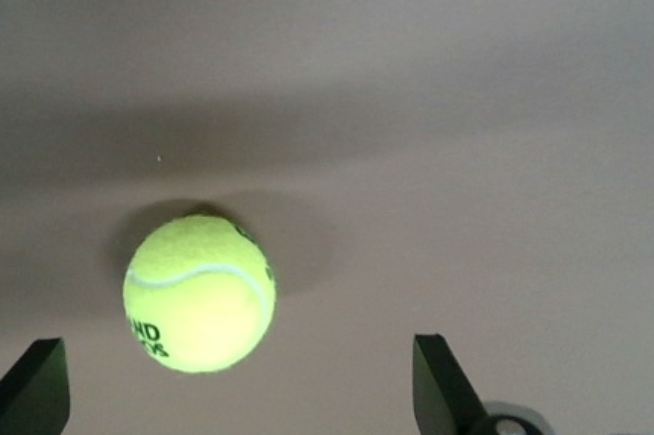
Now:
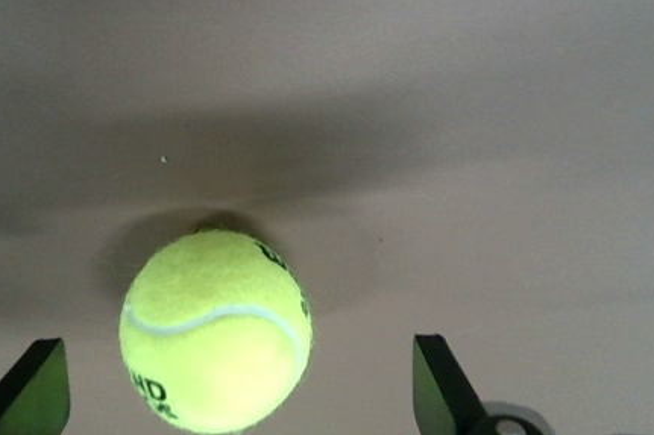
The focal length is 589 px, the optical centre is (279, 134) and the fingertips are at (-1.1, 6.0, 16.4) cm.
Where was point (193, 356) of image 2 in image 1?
[180, 302]
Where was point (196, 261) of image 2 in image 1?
[183, 233]
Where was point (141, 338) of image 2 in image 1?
[141, 292]
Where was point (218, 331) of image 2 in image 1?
[199, 282]
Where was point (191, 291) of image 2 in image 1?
[180, 254]
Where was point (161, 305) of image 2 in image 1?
[156, 265]
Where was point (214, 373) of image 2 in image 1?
[197, 315]
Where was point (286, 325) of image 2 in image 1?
[252, 281]
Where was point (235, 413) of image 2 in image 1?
[215, 351]
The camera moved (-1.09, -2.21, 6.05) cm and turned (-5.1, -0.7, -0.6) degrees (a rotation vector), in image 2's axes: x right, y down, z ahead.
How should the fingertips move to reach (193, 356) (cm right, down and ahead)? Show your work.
Same point in image 1: (180, 302)
Lens distortion: small
Corrected for the turn = (180, 302) rotated by (5.1, 0.7, 0.6) degrees = (188, 245)
Parallax in y = 245 - 356 = -111 px
Pixels from centre = 245 - 134 = 111 px
Depth = (focal length × move down - pixels from centre × move ahead) / parallax = (589 × (-2.21) - 111 × 6.05) / (-111) = (-1301.69 - 671.55) / (-111) = -1973.24 / (-111) = 17.8 cm
Right of the camera = (x - centre x) × depth / focal length = (193 - 279) × 17.8 / 589 = -2.6 cm
Down from the camera = (y - centre y) × depth / focal length = (356 - 134) × 17.8 / 589 = 6.7 cm
From the fingertips = (right, down, depth) - fingertips = (-2.6, 6.7, 17.8) - (-1.1, 6.0, 16.4) = (-1.5, 0.7, 1.4) cm
Between the fingers? maybe
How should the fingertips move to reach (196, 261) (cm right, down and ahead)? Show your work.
Same point in image 1: (183, 233)
Lens distortion: small
Corrected for the turn = (183, 233) rotated by (5.1, 0.7, 0.6) degrees = (191, 179)
Parallax in y = 179 - 261 = -82 px
Pixels from centre = 179 - 134 = 45 px
Depth = (focal length × move down - pixels from centre × move ahead) / parallax = (589 × (-2.21) - 45 × 6.05) / (-82) = (-1301.69 - 272.25) / (-82) = -1573.94 / (-82) = 19.2 cm
Right of the camera = (x - centre x) × depth / focal length = (196 - 279) × 19.2 / 589 = -2.7 cm
Down from the camera = (y - centre y) × depth / focal length = (261 - 134) × 19.2 / 589 = 4.1 cm
From the fingertips = (right, down, depth) - fingertips = (-2.7, 4.1, 19.2) - (-1.1, 6.0, 16.4) = (-1.6, -1.9, 2.8) cm
Between the fingers? no
